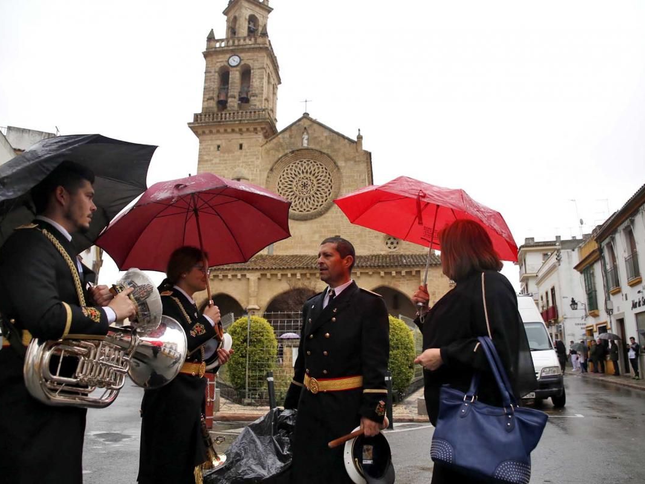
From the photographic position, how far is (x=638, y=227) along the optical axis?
18887 millimetres

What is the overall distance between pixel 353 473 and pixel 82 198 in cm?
204

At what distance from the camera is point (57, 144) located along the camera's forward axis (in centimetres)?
222

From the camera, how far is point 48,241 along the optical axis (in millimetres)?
2148

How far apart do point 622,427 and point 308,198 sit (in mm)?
20540

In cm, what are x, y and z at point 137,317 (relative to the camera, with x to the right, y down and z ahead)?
(-86, 35, 228)

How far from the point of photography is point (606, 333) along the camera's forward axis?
21464 millimetres

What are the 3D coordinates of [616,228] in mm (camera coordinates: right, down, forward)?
(12727, -565, 21227)

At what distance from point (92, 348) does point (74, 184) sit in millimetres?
787

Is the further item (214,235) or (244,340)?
(244,340)

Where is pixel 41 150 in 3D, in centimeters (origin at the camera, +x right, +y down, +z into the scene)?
(-121, -39, 213)

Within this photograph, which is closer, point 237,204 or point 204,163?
point 237,204

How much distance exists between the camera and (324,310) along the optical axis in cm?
324

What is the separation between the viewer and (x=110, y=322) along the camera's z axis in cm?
212

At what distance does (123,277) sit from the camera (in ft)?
7.77

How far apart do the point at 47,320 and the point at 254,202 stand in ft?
7.58

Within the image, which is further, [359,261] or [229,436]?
[359,261]

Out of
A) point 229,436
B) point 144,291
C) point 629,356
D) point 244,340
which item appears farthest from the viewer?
point 629,356

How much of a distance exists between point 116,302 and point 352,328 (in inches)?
58.0

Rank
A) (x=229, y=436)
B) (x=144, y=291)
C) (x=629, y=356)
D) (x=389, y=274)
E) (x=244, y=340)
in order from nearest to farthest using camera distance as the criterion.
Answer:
(x=144, y=291)
(x=229, y=436)
(x=244, y=340)
(x=629, y=356)
(x=389, y=274)

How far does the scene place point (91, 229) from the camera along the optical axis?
3.04m

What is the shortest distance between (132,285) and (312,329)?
130 centimetres

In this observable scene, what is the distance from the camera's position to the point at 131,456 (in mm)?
6145
